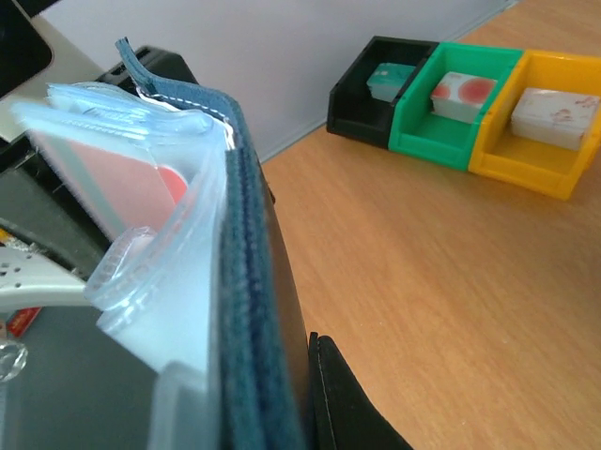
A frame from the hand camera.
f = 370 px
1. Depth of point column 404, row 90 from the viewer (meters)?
0.541m
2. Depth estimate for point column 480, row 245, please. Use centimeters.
46.6cm
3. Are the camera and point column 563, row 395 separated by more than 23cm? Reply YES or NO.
YES
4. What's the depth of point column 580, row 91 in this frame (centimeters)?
47.6cm
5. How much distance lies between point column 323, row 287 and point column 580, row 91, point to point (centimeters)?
42.6cm
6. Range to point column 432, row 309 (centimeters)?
44.7cm
